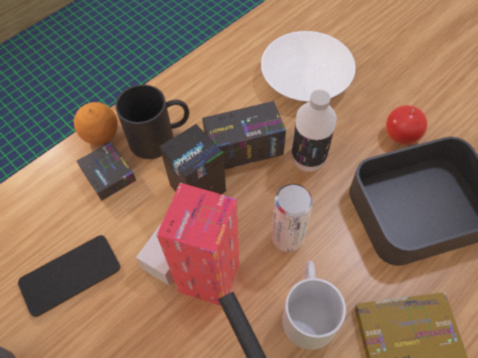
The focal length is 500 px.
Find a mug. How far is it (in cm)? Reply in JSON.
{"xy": [145, 109], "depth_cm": 89.3}
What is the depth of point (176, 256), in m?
0.620
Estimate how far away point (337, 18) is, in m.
1.064
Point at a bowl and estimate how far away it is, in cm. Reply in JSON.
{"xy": [308, 65], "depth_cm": 99.2}
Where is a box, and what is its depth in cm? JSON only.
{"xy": [194, 161], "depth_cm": 74.1}
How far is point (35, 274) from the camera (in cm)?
77.6
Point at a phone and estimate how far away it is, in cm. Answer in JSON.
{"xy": [68, 275], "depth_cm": 77.4}
